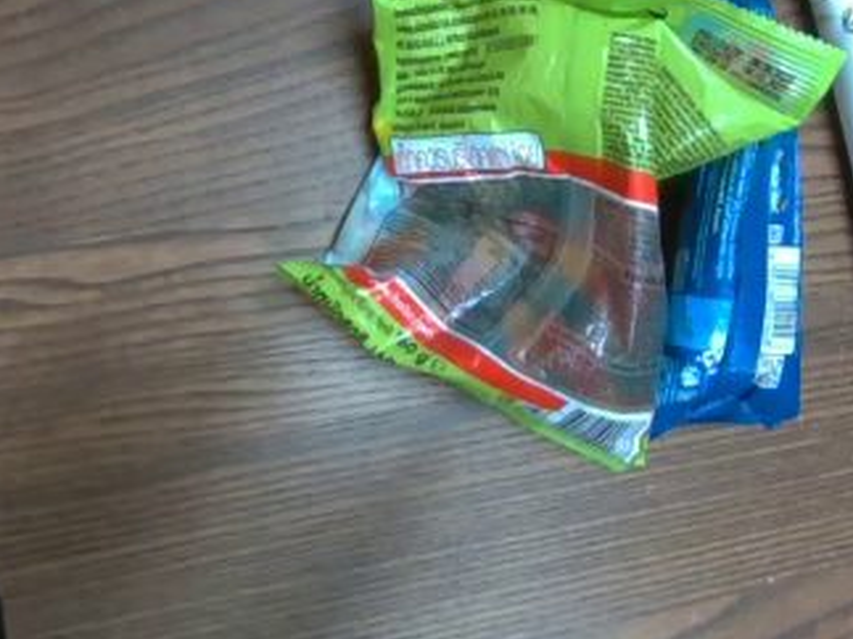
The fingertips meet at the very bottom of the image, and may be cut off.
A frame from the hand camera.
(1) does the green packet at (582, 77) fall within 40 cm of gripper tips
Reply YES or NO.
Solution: YES
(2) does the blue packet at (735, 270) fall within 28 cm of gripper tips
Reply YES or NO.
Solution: YES
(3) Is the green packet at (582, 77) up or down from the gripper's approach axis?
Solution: up
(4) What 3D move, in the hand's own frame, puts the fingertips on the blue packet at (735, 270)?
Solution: 9.6 cm right / 3.7 cm down / 18.7 cm forward
